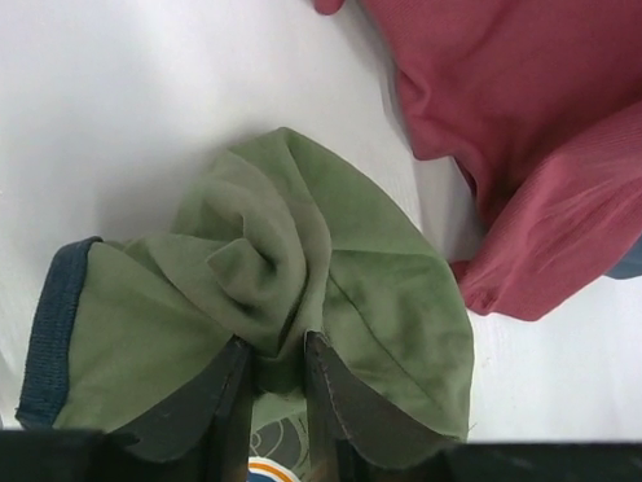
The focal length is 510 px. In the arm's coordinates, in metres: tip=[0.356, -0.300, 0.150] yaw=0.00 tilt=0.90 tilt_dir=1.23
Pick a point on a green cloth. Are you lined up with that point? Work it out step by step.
Green cloth: pixel (281, 261)
Spot straight below the gripper: (274, 344)
Offset right in the image ≈ 0.005 m
Offset up in the image ≈ 0.025 m
Image right, in the arm's axes = (cos(yaw), sin(yaw)) = (cos(0.00), sin(0.00)) = (1.000, 0.000)
Image up, in the arm's axes = (-sin(yaw), cos(yaw)) = (0.000, 1.000)
Move = offset right · image right + offset up · image up = 0.005 · (1.000, 0.000) + 0.025 · (0.000, 1.000) = (0.005, 0.025) m
Target = tip + move = (0.356, -0.300) + (0.005, 0.025) = (0.361, -0.275) m
Distance to move = √(0.005² + 0.025²) = 0.025 m
Lined up (within 0.02 m)? 0.025 ≥ 0.02, so no
